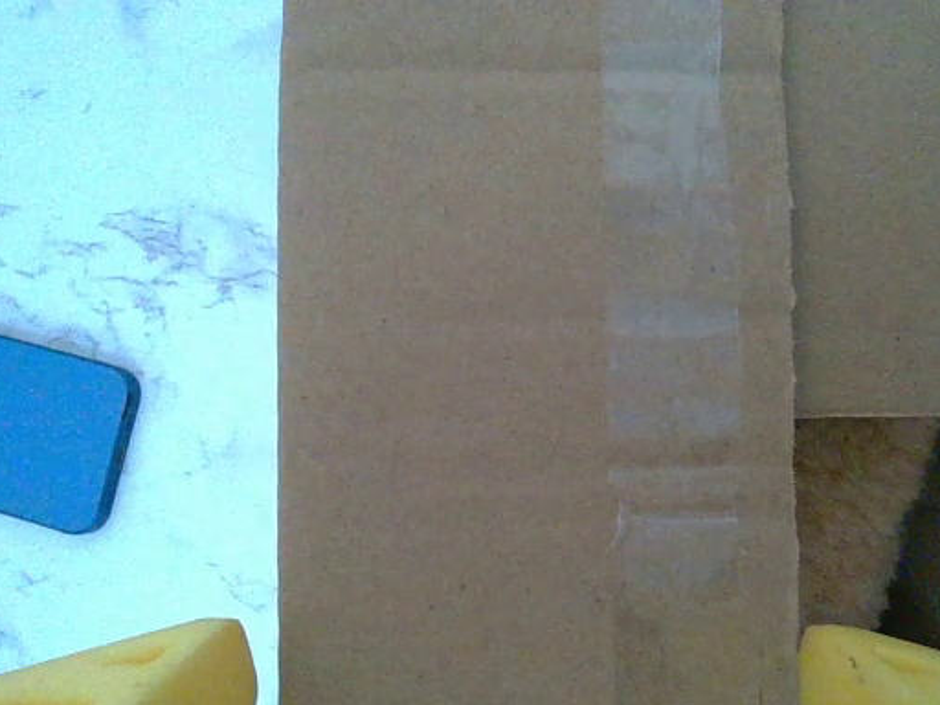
remaining fingertip advance to the blue phone (centimetres):
19
